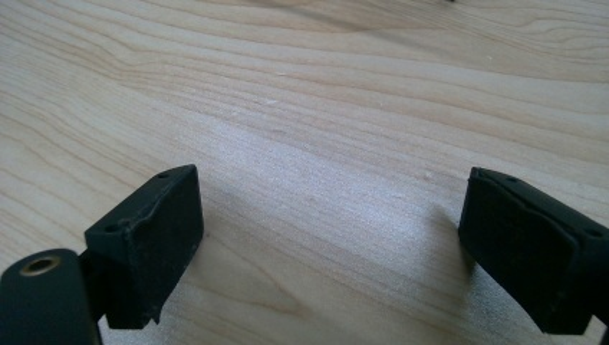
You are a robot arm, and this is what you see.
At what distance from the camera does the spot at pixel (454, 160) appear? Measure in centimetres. 11.2
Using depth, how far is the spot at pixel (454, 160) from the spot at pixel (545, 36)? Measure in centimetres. 8.4
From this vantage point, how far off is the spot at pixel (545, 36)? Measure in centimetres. 14.0
